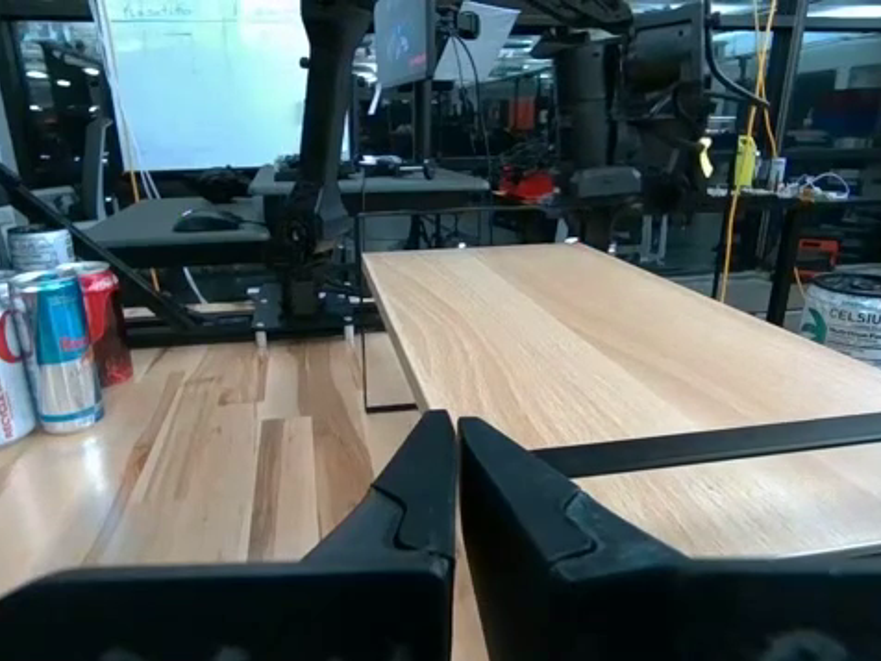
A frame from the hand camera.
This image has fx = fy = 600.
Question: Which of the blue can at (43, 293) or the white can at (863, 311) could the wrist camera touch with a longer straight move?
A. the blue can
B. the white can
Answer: A

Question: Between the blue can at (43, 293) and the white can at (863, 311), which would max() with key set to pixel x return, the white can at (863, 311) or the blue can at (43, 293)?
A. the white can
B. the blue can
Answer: A

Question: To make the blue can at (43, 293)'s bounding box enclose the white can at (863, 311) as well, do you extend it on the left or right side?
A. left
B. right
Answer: B

